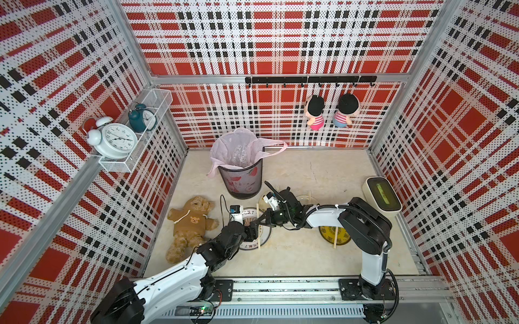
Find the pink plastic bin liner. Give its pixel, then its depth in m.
(238, 148), 0.982 m
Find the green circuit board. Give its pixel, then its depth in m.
(207, 310), 0.703 m
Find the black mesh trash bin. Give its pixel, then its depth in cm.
(245, 183), 89.3 cm
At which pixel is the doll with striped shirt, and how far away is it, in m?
(341, 118), 1.006 m
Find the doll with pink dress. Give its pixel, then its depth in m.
(314, 116), 0.991 m
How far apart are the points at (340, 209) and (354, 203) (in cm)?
4.1
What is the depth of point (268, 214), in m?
0.812
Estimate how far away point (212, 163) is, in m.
0.819
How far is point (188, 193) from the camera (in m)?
1.040
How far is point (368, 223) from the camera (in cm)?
53.2
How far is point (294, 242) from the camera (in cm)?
87.7
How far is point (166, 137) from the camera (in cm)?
108.6
